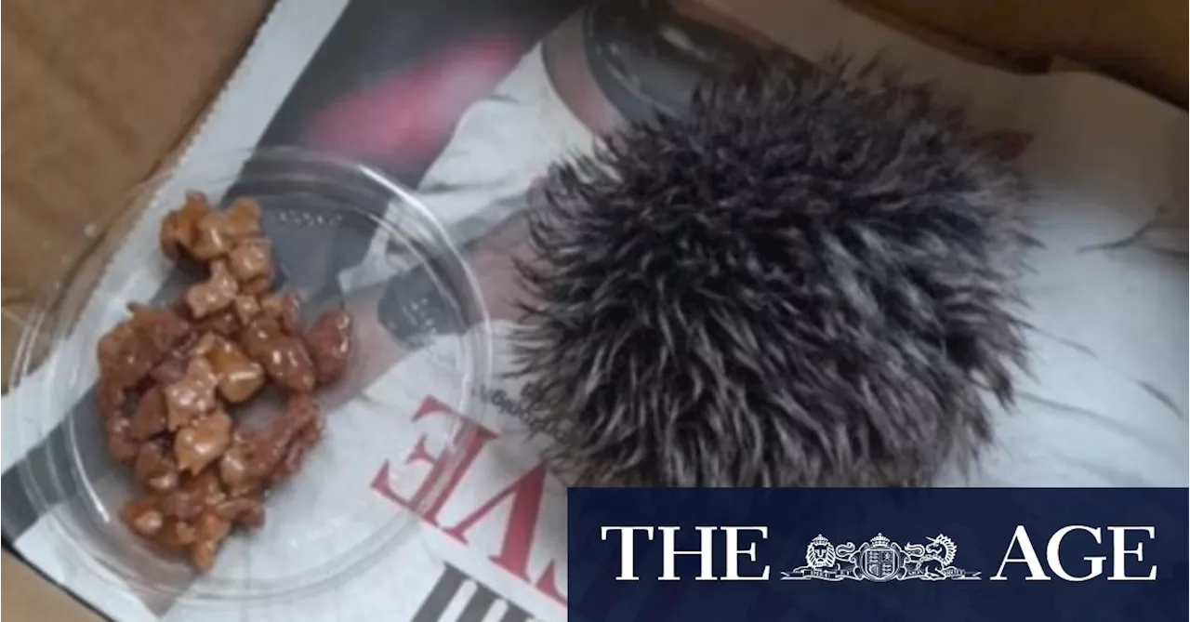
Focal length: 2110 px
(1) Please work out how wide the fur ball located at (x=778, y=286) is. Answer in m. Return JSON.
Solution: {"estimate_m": 0.113}
